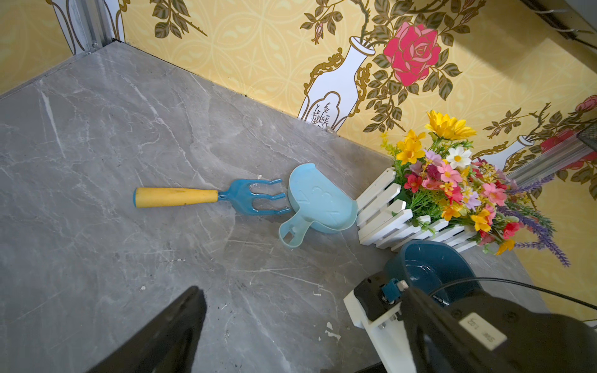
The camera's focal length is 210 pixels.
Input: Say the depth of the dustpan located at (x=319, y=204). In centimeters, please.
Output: Its depth is about 40.8cm.
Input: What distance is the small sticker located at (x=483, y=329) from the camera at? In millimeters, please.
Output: 115mm, roughly.
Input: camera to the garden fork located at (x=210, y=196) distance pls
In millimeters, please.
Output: I'd say 309mm.
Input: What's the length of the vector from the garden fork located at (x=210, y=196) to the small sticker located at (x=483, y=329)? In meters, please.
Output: Around 0.309m.
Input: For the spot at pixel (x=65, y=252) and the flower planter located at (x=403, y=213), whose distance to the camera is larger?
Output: It's the flower planter located at (x=403, y=213).
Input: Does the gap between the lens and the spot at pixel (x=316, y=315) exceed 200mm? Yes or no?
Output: yes
